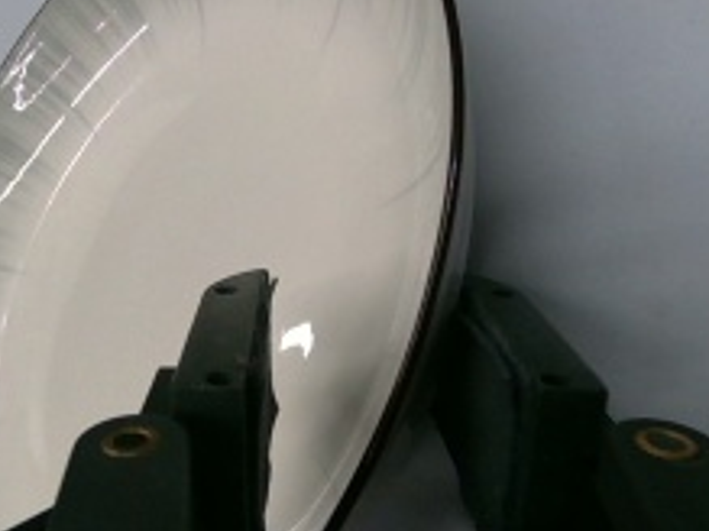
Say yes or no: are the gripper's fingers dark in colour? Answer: Yes, they are dark.
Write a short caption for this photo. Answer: Gripper fingers astride a dark-rimmed white dish
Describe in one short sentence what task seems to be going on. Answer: A gripper seems to be grasping or releasing a dish by its rim.
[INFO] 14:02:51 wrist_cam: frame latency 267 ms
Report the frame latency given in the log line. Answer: 267 ms
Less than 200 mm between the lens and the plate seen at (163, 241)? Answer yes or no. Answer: Yes
